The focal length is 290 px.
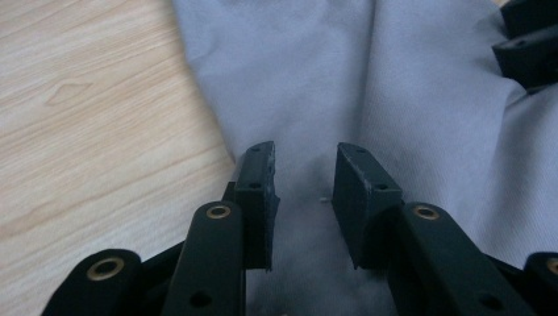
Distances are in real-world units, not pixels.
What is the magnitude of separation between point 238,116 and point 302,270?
0.061 m

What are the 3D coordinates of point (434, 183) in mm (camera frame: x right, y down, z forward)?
(51, 8, 94)

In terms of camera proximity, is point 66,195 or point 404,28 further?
point 404,28

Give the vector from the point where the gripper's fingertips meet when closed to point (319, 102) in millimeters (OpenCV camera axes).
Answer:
(7, -31, 5)

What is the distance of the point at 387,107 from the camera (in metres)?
0.112

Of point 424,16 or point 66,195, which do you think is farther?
point 424,16

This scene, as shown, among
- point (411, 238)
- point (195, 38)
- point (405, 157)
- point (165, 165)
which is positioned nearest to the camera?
point (411, 238)

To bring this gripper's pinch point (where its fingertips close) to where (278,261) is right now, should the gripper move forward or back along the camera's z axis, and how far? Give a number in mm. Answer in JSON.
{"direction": "back", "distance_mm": 28}

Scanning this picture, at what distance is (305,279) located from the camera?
8.3 cm

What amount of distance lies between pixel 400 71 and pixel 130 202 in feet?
0.413

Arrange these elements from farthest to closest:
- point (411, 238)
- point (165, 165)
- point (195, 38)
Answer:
point (195, 38) > point (165, 165) > point (411, 238)

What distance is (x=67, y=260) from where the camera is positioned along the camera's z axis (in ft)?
0.330

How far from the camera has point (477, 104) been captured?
0.377ft

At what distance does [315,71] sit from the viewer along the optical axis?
0.130 metres

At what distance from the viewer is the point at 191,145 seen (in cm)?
12.4

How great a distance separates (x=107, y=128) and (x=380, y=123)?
11.8cm

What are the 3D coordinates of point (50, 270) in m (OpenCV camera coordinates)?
(-0.080, 0.039, 0.099)

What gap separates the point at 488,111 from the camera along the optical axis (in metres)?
0.112

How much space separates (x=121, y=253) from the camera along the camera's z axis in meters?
0.062

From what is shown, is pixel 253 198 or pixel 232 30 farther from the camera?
pixel 232 30

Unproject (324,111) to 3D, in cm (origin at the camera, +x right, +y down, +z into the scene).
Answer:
(1.8, -1.9, 11.6)

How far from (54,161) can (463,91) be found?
0.177 metres

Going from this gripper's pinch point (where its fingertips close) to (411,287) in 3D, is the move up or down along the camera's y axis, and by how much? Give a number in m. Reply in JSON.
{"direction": "down", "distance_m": 0.022}

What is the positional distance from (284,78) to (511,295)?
0.105 m

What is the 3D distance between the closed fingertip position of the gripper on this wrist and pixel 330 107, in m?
0.031

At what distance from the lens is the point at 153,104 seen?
136mm

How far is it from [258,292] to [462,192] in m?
0.073
